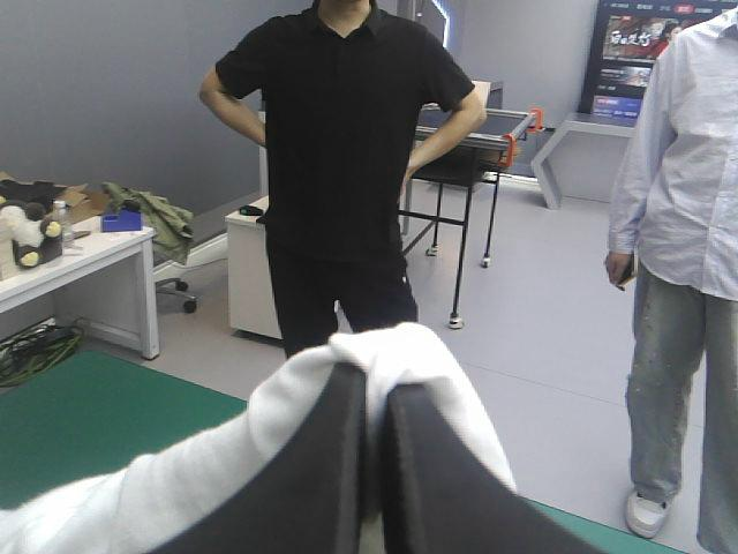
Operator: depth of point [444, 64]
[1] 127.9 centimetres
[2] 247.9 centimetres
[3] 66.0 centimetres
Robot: [1]
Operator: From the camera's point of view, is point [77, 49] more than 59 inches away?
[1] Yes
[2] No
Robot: [1]
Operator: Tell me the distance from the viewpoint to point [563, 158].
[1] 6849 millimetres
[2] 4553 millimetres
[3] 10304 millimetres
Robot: [2]
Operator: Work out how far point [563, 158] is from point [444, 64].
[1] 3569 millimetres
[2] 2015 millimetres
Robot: [1]
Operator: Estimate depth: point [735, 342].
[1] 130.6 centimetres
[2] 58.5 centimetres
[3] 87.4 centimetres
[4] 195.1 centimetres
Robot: [1]
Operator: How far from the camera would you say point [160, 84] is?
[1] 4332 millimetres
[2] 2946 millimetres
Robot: [2]
